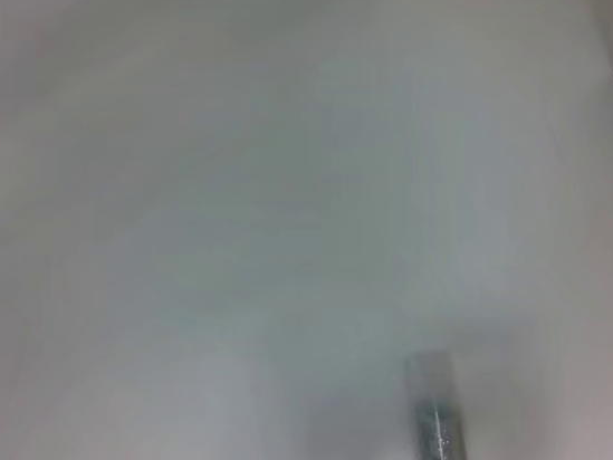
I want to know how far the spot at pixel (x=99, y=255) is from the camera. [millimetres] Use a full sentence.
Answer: The distance from the camera to the spot at pixel (x=99, y=255) is 243 millimetres.
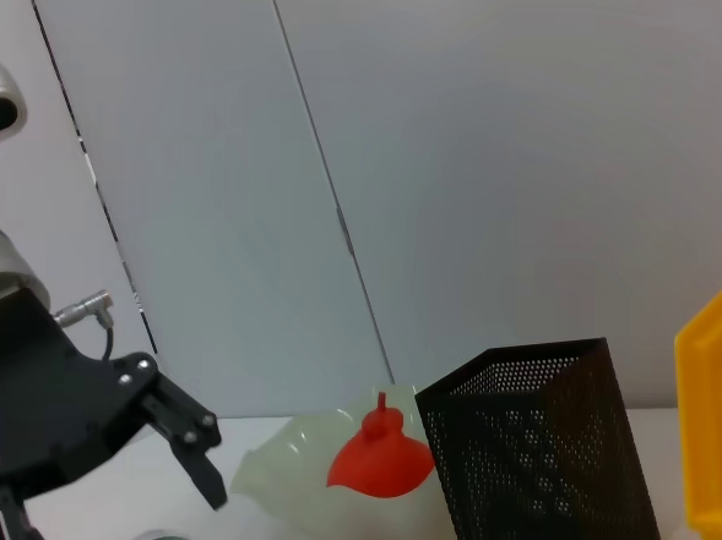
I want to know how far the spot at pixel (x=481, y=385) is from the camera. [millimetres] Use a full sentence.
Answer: The distance from the camera to the spot at pixel (x=481, y=385) is 405 millimetres.
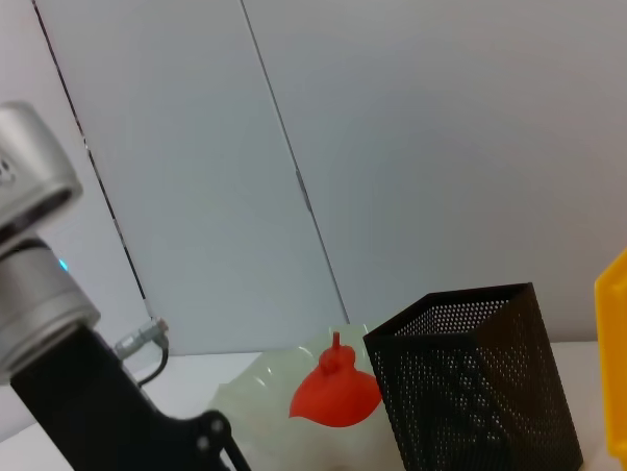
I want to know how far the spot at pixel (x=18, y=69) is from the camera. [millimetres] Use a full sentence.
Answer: The distance from the camera to the spot at pixel (x=18, y=69) is 921 millimetres.
